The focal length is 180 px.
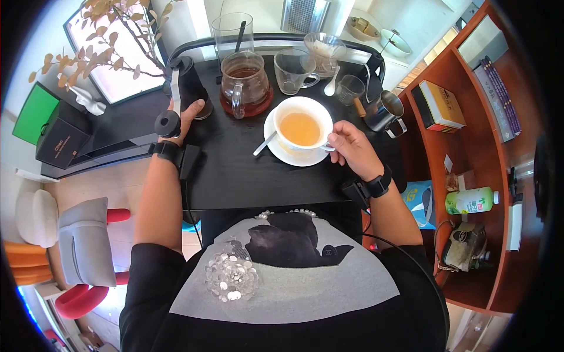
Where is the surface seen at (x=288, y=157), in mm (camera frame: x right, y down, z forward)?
(32, -36, 351)

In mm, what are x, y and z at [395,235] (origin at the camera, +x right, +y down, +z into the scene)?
(225, 109, 260)

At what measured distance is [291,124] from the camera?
0.989 ft

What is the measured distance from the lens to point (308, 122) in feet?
0.975

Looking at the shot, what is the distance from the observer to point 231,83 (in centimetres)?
29.0

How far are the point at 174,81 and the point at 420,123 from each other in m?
0.773

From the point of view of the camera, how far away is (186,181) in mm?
325

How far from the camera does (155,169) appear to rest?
0.263 m

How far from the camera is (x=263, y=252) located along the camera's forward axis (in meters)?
0.217

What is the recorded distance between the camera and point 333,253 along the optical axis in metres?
0.203

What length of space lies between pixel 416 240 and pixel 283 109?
0.364 metres

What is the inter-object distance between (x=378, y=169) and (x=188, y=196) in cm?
36.0

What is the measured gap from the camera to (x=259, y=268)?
0.651 feet

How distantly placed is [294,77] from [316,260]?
325mm

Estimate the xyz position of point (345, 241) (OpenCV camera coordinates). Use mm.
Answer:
(99, 88, 219)

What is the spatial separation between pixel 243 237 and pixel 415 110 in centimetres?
74.4

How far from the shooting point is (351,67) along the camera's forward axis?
43.0 centimetres
